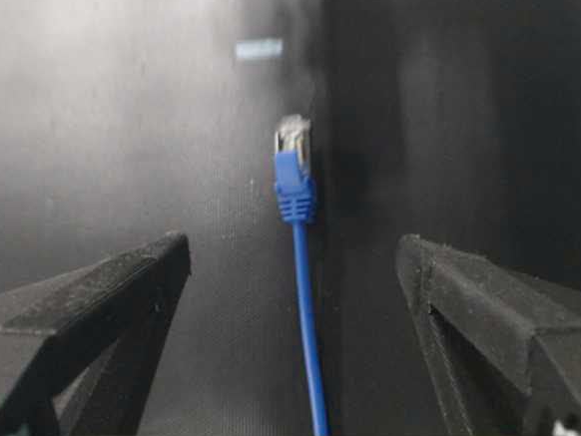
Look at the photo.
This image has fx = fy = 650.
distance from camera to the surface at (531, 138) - 223 millimetres
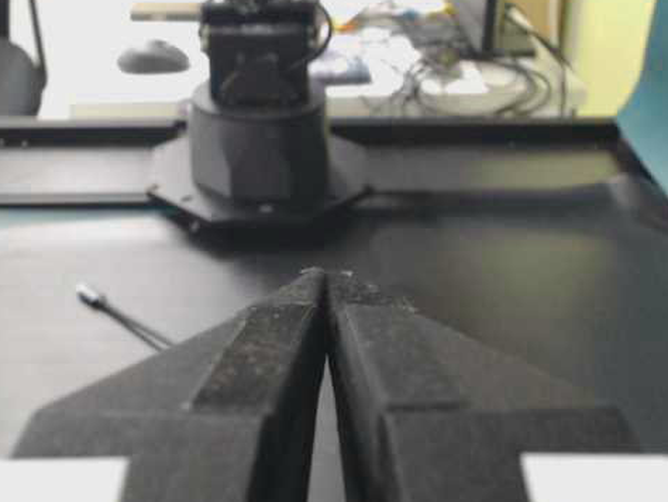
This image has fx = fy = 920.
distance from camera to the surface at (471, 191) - 738 millimetres
